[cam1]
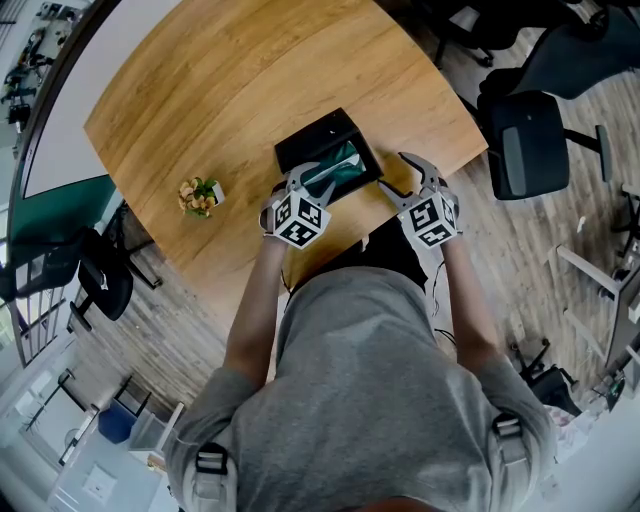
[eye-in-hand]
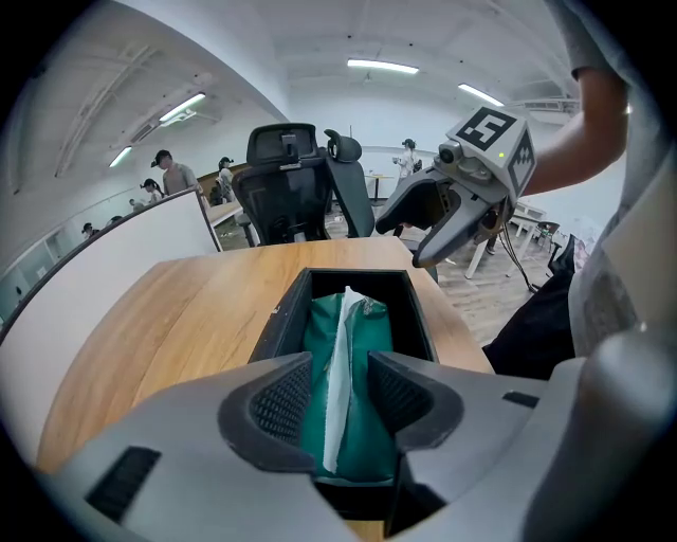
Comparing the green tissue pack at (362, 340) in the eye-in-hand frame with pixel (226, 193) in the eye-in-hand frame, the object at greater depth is pixel (226, 193) in the eye-in-hand frame.
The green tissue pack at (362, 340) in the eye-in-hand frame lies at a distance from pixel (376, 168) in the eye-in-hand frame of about 434.8 cm.
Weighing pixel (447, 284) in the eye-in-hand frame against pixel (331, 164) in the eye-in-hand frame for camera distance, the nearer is pixel (331, 164) in the eye-in-hand frame.
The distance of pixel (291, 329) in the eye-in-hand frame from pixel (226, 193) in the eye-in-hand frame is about 402.7 cm.
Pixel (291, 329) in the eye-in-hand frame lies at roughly 13.8 cm from the camera.
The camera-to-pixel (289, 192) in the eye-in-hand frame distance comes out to 72.4 cm.
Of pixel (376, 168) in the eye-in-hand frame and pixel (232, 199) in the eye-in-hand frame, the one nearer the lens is pixel (232, 199) in the eye-in-hand frame.
